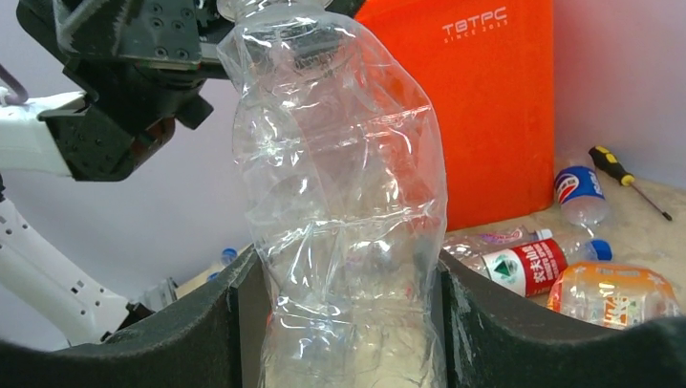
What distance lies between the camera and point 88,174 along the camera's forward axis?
31.4 centimetres

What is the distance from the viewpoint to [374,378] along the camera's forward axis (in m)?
0.129

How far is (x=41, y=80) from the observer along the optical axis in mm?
583

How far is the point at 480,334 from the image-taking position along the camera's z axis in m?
0.086

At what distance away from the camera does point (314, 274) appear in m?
0.129

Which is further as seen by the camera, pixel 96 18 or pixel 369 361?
pixel 96 18

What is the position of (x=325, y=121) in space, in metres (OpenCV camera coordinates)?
(-0.005, -0.022, 0.128)

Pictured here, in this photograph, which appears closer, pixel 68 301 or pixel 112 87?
pixel 112 87

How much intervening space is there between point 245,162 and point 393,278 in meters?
0.060

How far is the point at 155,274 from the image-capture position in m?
0.779

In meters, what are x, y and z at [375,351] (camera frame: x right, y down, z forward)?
(0.010, 0.049, 0.129)

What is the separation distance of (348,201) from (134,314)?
0.499m

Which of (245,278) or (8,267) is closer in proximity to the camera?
(245,278)

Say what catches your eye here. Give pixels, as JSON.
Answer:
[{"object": "Pepsi bottle", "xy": [578, 188]}, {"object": "red-labelled bottle", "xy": [523, 261]}, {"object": "crumpled clear plastic bottle", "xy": [336, 180]}, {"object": "orange bin", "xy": [488, 95]}]

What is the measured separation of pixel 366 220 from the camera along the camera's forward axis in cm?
12.7

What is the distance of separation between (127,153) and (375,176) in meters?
0.235

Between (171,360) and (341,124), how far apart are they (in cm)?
8.2

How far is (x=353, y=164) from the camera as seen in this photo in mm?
127
